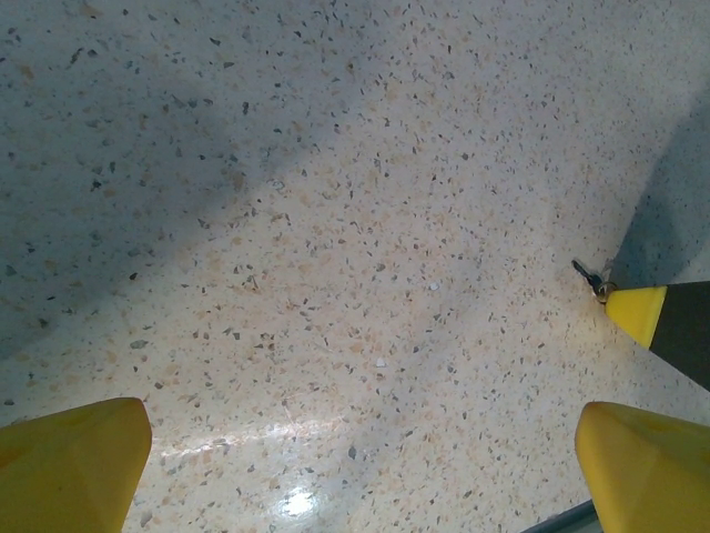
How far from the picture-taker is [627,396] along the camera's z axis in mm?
284

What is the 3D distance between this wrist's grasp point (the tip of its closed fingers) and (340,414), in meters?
0.075

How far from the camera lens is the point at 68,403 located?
0.386ft

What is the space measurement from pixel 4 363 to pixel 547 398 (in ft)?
0.781

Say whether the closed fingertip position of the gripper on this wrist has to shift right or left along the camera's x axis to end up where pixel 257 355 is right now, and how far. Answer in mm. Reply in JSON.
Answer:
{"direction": "left", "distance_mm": 34}

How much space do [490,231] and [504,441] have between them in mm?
106

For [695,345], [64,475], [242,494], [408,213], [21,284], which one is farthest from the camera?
[695,345]

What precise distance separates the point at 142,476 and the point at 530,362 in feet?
0.610

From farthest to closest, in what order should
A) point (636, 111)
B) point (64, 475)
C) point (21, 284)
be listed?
point (636, 111), point (21, 284), point (64, 475)

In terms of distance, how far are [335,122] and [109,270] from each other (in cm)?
9.3

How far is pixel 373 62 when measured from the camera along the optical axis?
0.562ft

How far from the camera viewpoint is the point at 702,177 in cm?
34.9

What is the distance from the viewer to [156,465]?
13.0 centimetres

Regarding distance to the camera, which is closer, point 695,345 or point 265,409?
point 265,409

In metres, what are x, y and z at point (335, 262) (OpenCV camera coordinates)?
(-0.007, -0.001, 0.163)

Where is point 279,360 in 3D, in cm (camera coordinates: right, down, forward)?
(-2.7, 3.3, 15.1)

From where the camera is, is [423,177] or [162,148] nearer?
[162,148]

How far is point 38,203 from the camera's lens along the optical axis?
113mm

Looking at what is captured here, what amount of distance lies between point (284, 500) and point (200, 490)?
0.102 feet

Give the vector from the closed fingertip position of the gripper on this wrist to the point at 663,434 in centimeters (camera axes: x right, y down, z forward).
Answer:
(5.1, -0.6, -2.1)

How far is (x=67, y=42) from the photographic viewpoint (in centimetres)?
11.7

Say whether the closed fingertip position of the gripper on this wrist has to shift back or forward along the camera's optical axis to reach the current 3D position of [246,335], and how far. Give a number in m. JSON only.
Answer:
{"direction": "forward", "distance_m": 0.052}

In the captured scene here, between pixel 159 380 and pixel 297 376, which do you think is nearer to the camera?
pixel 159 380

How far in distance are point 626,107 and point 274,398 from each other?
28.7 centimetres

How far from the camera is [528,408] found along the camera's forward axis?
0.227 meters

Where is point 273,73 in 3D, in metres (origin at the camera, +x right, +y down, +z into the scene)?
(-0.028, -0.066, 0.149)

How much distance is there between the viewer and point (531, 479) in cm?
22.9
